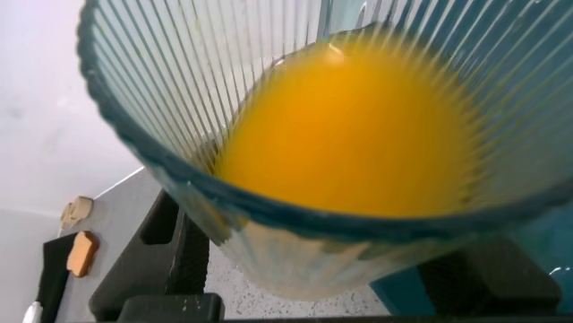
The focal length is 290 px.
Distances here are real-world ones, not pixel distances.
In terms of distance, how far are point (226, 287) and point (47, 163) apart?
55.0 centimetres

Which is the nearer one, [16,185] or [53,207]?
[16,185]

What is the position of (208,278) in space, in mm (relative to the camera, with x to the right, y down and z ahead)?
(-100, 162, 396)

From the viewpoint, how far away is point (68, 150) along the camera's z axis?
599 millimetres

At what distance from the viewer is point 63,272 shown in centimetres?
73.7

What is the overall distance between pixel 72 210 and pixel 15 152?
25.7 cm

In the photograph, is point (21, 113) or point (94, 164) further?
point (94, 164)

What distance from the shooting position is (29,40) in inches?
14.73

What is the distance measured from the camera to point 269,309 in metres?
0.31

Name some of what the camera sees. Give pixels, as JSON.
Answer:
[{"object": "liquid", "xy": [348, 135]}, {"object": "ribbed cup", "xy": [179, 107]}]

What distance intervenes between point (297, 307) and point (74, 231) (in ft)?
2.74

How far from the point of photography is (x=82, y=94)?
0.46 m

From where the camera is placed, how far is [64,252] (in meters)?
0.76

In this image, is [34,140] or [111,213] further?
[111,213]

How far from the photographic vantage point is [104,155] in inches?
24.61

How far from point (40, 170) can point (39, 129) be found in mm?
191

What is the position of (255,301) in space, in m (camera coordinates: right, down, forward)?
(-0.029, 0.161, 0.330)

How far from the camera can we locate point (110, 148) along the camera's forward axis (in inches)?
23.70
